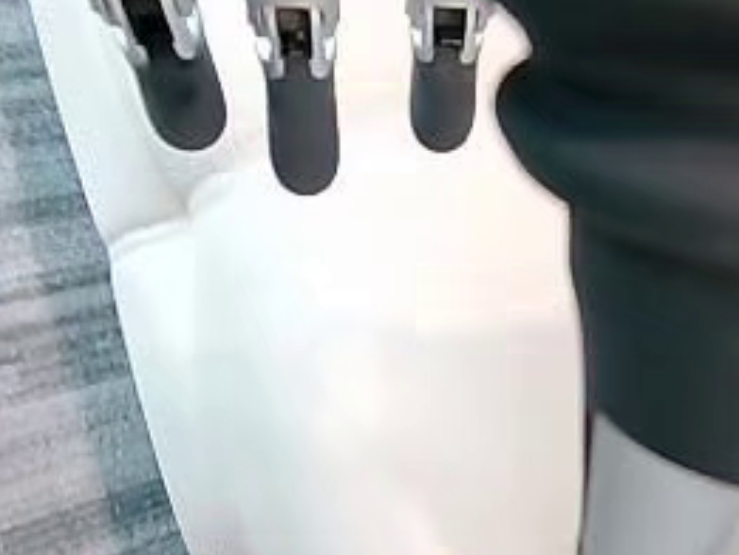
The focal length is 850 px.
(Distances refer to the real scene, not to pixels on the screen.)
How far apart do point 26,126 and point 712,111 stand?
65.5cm

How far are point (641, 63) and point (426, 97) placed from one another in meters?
0.13

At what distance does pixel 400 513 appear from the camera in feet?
0.95

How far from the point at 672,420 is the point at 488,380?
212mm

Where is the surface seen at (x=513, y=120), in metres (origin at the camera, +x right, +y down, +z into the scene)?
(0.011, -0.012, 0.066)

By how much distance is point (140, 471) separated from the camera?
2.033ft

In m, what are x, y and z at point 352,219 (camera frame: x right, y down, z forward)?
(-0.006, -0.020, 0.304)

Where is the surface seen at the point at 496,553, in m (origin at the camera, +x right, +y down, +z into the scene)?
(0.042, 0.090, 0.273)

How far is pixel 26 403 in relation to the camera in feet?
1.98

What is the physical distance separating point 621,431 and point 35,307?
1.992 ft

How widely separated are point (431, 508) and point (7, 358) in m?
0.42

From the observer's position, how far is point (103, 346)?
0.63m

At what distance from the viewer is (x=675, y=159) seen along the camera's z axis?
5.8 cm

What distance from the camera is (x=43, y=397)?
0.61 m

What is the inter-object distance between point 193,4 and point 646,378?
0.448ft

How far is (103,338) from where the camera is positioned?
0.63 meters

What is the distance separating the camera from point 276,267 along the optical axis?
1.081 feet

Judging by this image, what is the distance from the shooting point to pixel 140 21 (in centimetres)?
15.7
